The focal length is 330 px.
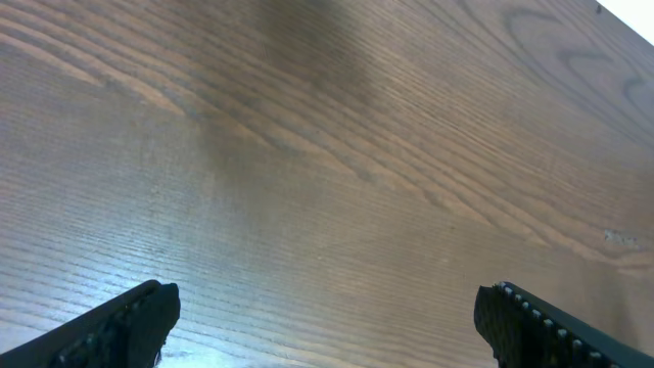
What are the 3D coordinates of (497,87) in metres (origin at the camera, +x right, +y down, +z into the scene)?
(0.198, -0.114, 0.390)

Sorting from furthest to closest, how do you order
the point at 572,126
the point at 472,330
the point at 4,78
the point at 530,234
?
the point at 572,126, the point at 530,234, the point at 472,330, the point at 4,78

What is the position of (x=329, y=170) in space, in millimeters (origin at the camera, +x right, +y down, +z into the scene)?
(0, -13, 315)

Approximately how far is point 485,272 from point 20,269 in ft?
1.401

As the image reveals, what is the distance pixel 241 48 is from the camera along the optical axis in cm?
28.7

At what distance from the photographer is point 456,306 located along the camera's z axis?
366 millimetres

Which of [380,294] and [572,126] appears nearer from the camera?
[380,294]

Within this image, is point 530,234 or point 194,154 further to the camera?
point 530,234

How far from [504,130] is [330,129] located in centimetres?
22.2

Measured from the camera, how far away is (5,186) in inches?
9.02

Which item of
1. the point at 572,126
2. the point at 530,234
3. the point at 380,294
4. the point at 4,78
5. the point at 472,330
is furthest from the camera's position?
the point at 572,126

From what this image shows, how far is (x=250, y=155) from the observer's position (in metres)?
0.289

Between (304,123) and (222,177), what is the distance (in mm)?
88

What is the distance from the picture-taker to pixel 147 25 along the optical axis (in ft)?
0.857

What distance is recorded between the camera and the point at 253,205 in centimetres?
28.9

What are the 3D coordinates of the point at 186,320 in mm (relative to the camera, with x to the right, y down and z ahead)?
(-117, 111, 269)

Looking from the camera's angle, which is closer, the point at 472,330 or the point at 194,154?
the point at 194,154

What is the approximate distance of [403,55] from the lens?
34.4 centimetres

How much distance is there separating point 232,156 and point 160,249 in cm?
9.4

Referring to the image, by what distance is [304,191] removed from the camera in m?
0.305

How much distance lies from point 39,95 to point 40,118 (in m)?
0.016

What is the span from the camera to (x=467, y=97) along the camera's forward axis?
373mm

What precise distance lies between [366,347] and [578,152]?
0.378 meters
